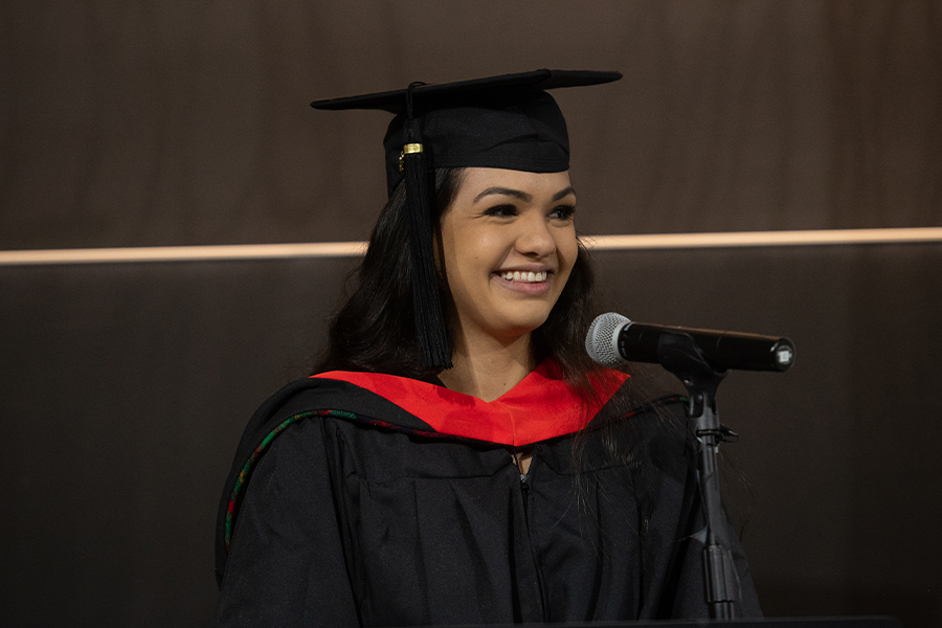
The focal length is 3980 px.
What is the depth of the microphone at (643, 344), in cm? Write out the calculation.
Edge pixels: (586, 335), (790, 366)
True span across the view ≈ 19.3 cm
Span in pixels = √((790 - 586)² + (366 - 335)²) = 206 px
Distance = focal length · true span / span in pixels = 3980 · 19.3 / 206 = 372.9 cm
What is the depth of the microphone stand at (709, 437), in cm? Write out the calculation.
Edge pixels: (680, 332), (735, 617)
True span across the view ≈ 27.1 cm
Span in pixels = √((735 - 680)² + (617 - 332)²) = 290 px
Distance = focal length · true span / span in pixels = 3980 · 27.1 / 290 = 371.9 cm
